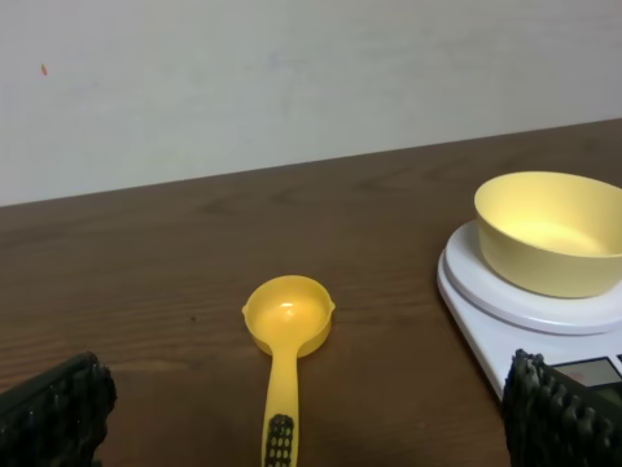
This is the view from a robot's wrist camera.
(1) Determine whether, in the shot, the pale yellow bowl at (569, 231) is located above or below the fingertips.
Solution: The pale yellow bowl at (569, 231) appears above the fingertips in the shot.
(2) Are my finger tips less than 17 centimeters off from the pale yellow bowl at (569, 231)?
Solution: No.
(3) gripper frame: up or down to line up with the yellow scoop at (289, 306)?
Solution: In the end effector's frame, the vertical direction toward the yellow scoop at (289, 306) is down.
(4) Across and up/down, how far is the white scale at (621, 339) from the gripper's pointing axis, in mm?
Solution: The alignment correction needed for the white scale at (621, 339) in the gripper's frame is 201 millimeters right and 108 millimeters down.
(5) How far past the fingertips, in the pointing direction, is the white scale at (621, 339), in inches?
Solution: 5.6 inches more.
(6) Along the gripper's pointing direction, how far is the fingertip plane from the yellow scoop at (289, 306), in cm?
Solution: 20.3 centimeters in the pointing direction.
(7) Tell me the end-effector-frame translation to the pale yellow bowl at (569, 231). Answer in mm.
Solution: Move 207 millimeters right, 74 millimeters down and 233 millimeters forward.
